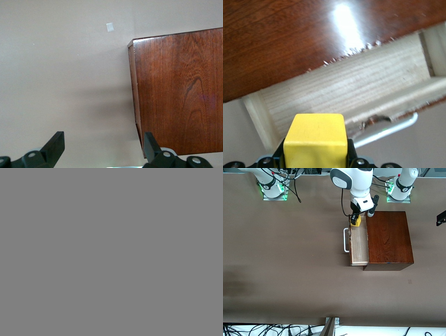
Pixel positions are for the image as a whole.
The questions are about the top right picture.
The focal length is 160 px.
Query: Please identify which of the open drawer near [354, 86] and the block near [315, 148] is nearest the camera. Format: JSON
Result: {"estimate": "block"}
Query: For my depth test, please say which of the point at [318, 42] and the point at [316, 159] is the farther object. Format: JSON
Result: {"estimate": "point at [318, 42]"}
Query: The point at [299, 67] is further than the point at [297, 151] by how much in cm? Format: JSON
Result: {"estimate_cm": 6.8}
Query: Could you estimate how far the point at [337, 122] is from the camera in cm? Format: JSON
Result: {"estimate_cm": 14.8}
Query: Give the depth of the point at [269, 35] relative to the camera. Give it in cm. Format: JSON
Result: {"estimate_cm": 18.1}
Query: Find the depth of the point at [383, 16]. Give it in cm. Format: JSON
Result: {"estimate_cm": 19.4}
